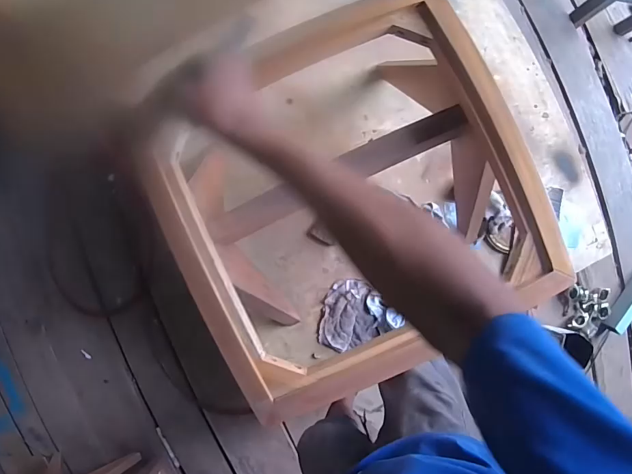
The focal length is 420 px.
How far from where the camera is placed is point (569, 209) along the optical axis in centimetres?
94.0

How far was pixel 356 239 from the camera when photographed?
322 millimetres

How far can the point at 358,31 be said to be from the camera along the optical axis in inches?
20.07

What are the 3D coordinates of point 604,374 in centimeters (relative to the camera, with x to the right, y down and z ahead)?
(118.1, 54.6, 134.8)

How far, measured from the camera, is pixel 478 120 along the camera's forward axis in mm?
512

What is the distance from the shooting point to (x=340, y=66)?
3.185 feet

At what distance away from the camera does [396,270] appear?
0.307m

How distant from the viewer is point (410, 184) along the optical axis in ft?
3.222

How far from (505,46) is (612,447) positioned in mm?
1046

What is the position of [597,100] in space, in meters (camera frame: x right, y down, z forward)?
(1.097, -0.558, 1.316)

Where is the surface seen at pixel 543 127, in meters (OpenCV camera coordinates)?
(0.579, -0.291, 0.938)

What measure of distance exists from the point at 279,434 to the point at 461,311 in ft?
4.346

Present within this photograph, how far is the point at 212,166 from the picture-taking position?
0.765 m

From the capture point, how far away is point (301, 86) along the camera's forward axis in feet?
3.231
